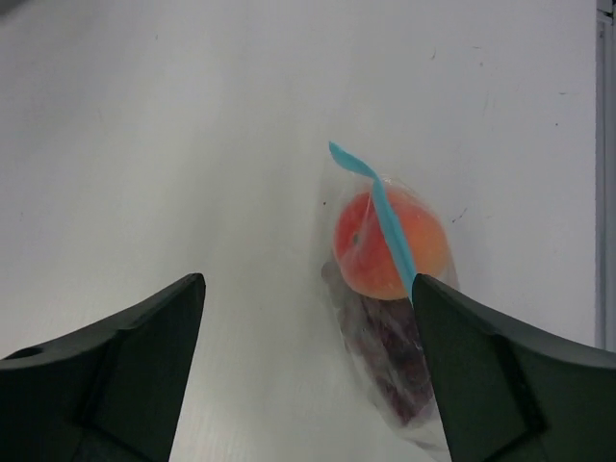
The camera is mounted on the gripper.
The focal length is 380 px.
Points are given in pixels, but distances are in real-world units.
Work out how far the point at x=170, y=168 is from the point at x=309, y=111. Answer: roughly 149 mm
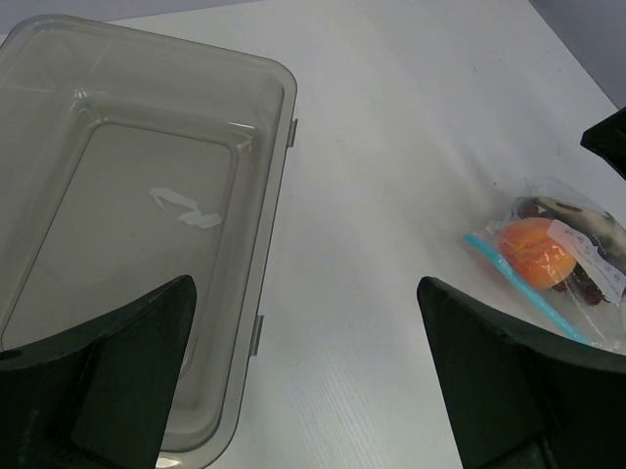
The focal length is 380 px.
Work out how far the point at x=236, y=342 is from the point at x=513, y=320. Answer: roughly 262 mm
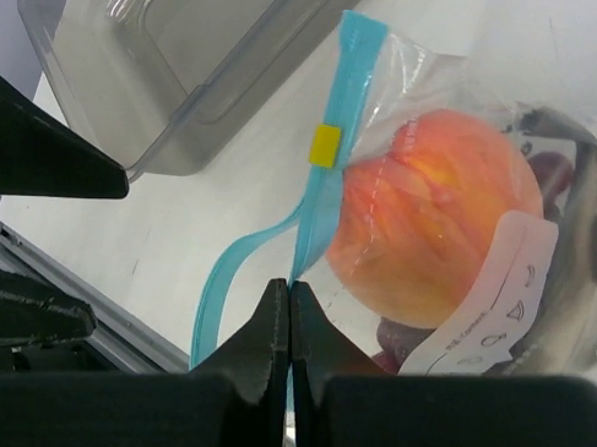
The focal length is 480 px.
Work out how far the point at x=193, y=141 is from the point at x=369, y=199. Answer: roughly 286 mm
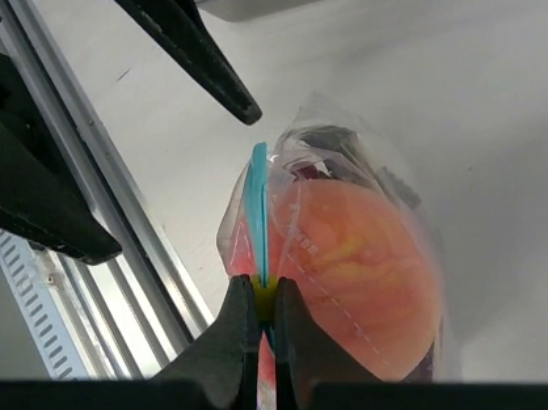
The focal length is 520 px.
Work out how far the point at x=20, y=18 is from the point at x=195, y=186. Answer: roughly 275 mm
